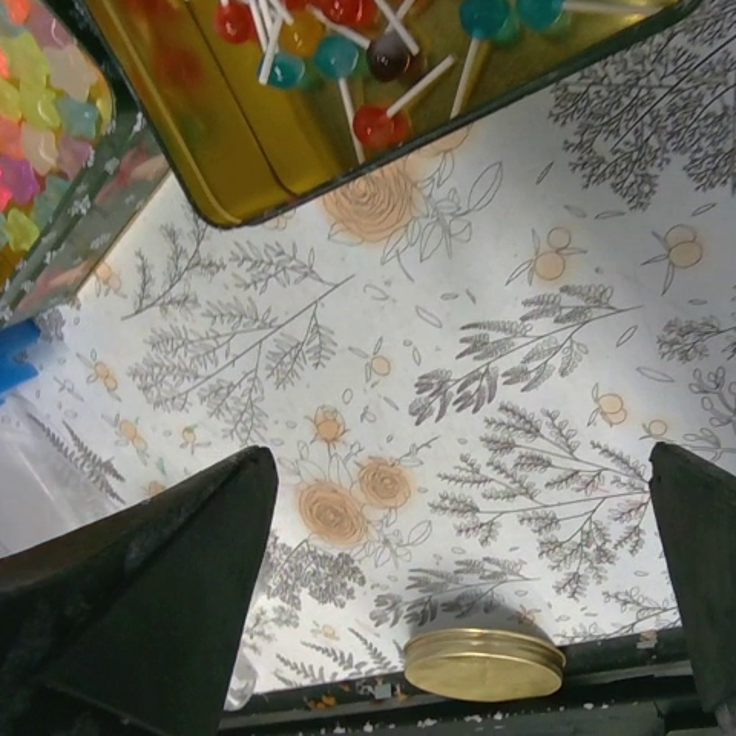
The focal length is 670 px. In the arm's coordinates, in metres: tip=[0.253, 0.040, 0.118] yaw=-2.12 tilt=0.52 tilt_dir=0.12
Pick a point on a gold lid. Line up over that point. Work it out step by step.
Gold lid: at (483, 666)
Going straight down, the gripper lands at: (569, 290)
Error right in the image ≈ -0.029 m
Error up in the image ≈ -0.198 m
Image right, in the arm's axes = (cos(yaw), sin(yaw)) = (cos(-2.12), sin(-2.12)) = (-0.522, -0.853)
Image up, in the arm's axes = (-sin(yaw), cos(yaw)) = (0.853, -0.522)
Move = error right * image right + error up * image up = -0.029 * (-0.522, -0.853) + (-0.198) * (0.853, -0.522) = (-0.154, 0.128) m
Goal = tip + move = (0.253, 0.040) + (-0.154, 0.128) = (0.099, 0.168) m
Distance to move = sqrt((-0.154)^2 + 0.128^2) = 0.200 m
Lined up before moving (within 0.02 m)? 0.200 >= 0.02, so no
